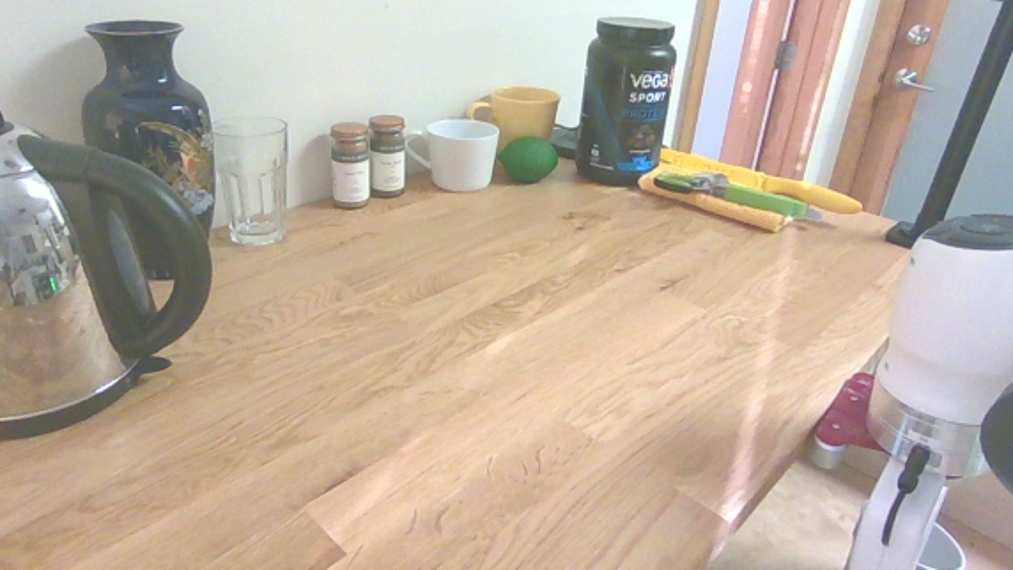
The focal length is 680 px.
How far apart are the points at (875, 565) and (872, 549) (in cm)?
1.2
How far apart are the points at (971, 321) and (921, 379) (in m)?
0.06
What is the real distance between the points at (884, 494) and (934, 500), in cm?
3.2
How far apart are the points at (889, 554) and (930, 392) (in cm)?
11.4
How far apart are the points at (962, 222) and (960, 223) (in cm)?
0.4
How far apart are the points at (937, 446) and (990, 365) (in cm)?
7.2
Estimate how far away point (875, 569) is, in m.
0.47
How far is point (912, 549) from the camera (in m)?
0.45
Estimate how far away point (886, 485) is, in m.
0.48
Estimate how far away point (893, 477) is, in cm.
48.3
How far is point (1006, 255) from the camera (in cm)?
41.2
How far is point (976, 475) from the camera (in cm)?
47.2
